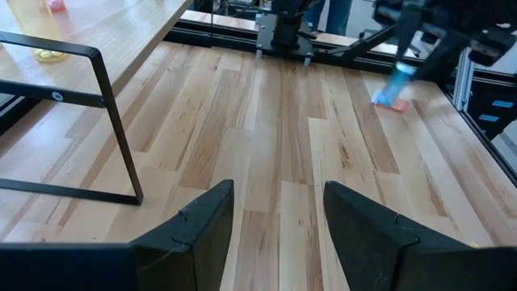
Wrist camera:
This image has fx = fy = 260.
what's the in-plane offset to the yellow bottle from the tool tip's line
Answer in a sentence. Answer: That's 0.176 metres left and 0.081 metres up.
How far should the end effector advance along its axis to be level with the yellow bottle? Tell me briefly. Answer: Approximately 0.114 metres.
